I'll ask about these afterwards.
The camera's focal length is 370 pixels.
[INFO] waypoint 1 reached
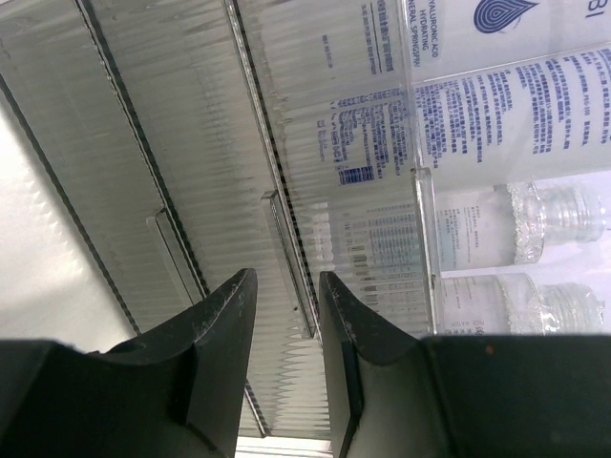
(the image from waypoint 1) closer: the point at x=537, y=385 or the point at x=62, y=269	the point at x=537, y=385
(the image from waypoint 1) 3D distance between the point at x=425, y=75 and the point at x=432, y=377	143 millimeters
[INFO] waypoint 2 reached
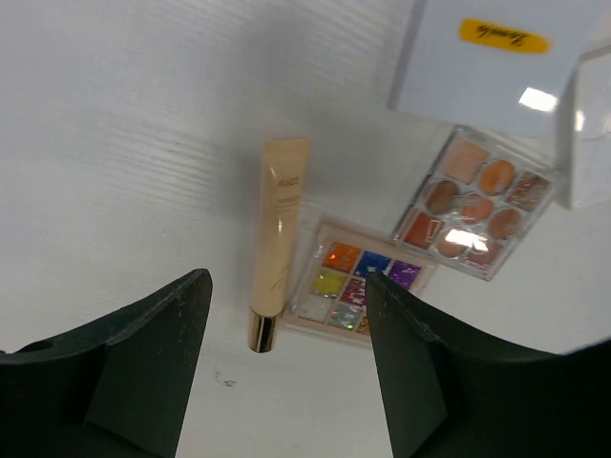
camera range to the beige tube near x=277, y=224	184 millimeters
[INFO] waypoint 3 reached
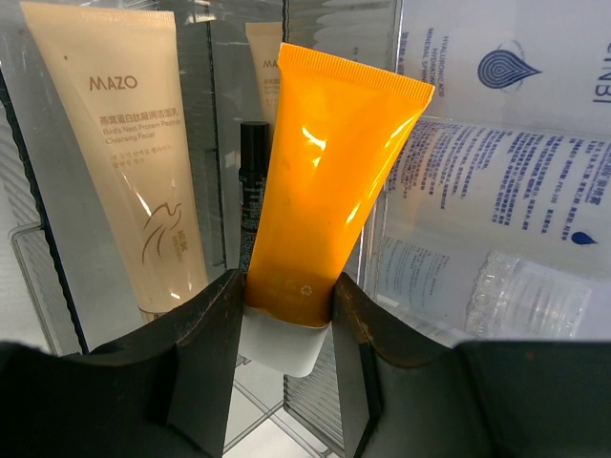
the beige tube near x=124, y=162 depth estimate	144 millimeters
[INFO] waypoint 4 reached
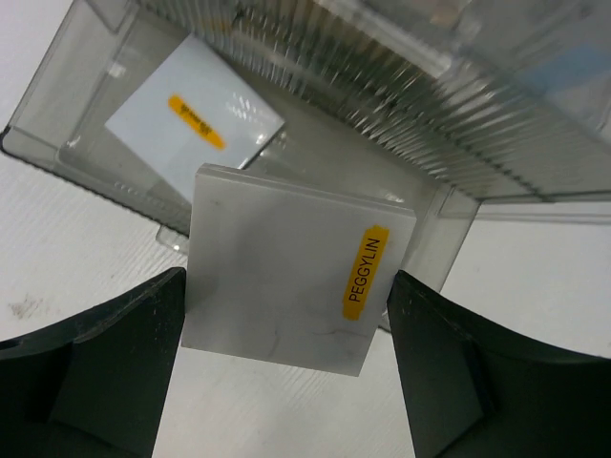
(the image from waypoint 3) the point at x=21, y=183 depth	183 millimeters
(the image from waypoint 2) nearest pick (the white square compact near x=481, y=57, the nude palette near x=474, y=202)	the white square compact
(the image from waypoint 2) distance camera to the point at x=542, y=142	182 millimeters
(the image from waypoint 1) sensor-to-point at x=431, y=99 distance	146 millimeters
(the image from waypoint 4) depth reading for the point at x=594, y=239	284 millimeters
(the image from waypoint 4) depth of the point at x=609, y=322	289 millimeters
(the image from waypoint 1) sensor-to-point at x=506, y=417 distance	30 millimeters
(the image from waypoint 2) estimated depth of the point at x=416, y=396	84 millimeters
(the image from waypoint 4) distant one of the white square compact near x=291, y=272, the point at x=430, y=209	the point at x=430, y=209
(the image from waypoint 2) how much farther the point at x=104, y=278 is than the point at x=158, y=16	56 millimeters
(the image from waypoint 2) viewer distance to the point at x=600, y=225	212 millimeters
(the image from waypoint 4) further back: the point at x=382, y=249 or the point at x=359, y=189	the point at x=359, y=189
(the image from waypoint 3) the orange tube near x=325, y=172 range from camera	114 millimeters
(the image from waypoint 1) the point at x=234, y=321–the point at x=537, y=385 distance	87 millimeters
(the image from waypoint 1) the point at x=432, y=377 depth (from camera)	34 millimeters
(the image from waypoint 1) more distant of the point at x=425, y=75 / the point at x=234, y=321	the point at x=425, y=75
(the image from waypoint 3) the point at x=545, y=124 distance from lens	108 millimeters
